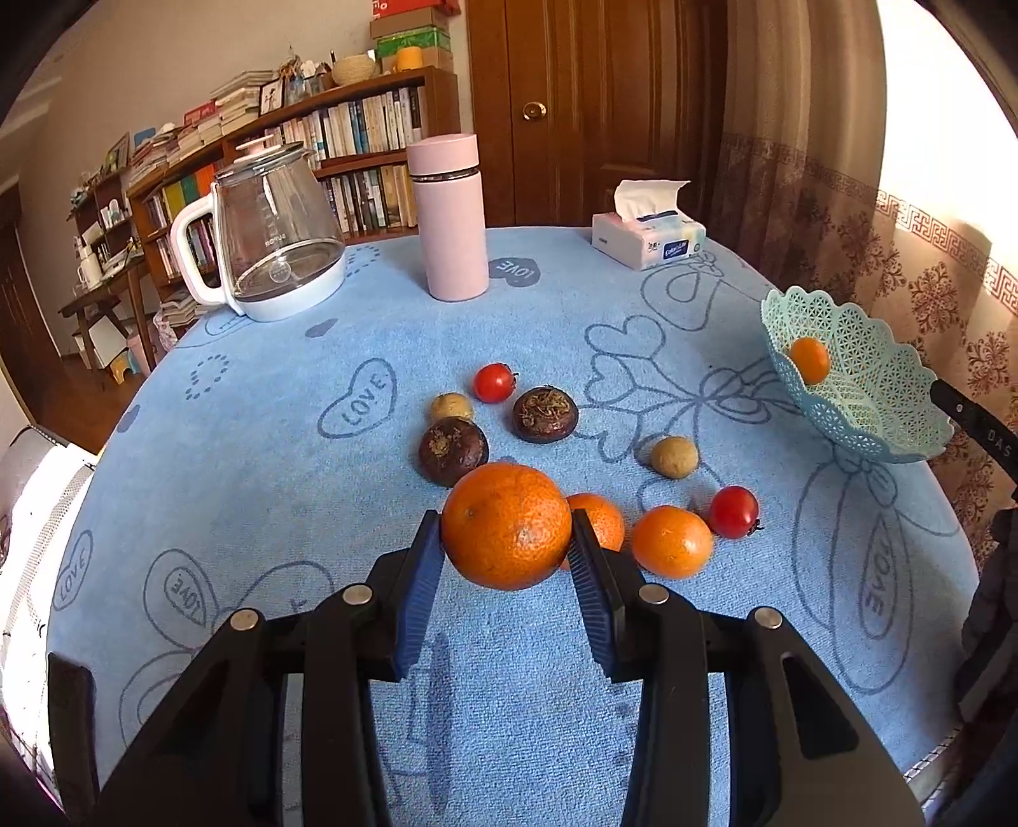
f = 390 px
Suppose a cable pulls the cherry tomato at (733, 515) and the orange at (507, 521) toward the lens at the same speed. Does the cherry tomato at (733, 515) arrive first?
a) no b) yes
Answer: a
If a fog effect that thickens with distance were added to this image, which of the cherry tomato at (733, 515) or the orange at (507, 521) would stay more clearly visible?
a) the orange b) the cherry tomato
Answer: a
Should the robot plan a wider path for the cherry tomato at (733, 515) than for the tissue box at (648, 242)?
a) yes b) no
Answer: b
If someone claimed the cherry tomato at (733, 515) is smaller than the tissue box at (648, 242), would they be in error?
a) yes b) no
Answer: b
